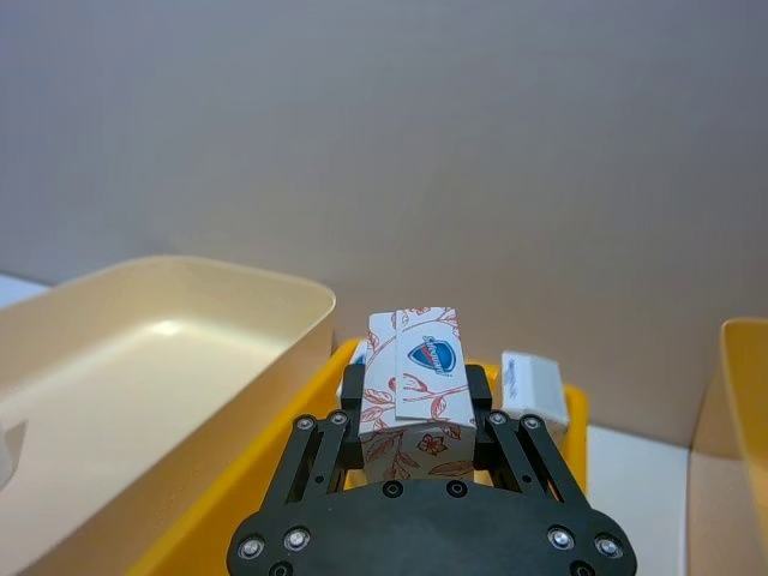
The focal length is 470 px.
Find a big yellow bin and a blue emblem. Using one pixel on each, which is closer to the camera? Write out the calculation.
Big yellow bin: pixel (193, 549), depth: about 21.5 cm
Blue emblem: pixel (433, 354), depth: about 15.9 cm
Compare the depths: 15.9 < 21.5
Closer: blue emblem
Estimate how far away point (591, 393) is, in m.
0.395
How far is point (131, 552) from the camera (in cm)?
23.6
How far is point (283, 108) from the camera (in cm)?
40.5
